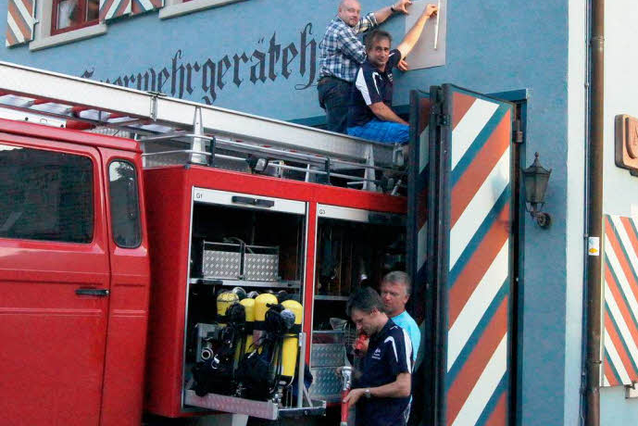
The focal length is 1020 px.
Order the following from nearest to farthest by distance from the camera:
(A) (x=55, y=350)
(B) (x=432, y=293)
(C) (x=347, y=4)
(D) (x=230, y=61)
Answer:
(A) (x=55, y=350), (B) (x=432, y=293), (C) (x=347, y=4), (D) (x=230, y=61)

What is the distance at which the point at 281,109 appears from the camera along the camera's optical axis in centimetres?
1008

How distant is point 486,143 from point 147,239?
277 cm

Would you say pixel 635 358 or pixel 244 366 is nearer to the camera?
pixel 244 366

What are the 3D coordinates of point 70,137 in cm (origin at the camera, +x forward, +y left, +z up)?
(608, 147, 45)

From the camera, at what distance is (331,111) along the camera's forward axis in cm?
891

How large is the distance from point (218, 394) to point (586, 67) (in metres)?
3.99

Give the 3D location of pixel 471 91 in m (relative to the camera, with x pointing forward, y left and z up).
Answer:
(7.68, -1.16, 0.92)

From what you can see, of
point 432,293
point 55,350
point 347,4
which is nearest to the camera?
point 55,350

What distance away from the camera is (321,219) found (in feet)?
23.9

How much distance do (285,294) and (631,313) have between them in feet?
10.5

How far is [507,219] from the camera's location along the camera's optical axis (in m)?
7.78

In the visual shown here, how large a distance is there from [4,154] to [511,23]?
4.32 m

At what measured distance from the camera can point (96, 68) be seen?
12293 mm

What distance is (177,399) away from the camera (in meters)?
6.21

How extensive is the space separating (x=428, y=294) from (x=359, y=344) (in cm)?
84

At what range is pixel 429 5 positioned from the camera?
8785mm

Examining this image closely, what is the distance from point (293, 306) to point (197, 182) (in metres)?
1.00

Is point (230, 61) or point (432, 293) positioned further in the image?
point (230, 61)

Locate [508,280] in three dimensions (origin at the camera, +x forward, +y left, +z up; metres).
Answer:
(7.75, -1.45, -0.51)

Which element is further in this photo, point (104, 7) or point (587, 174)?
point (104, 7)

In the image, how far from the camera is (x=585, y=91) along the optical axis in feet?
26.2

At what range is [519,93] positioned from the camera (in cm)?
806
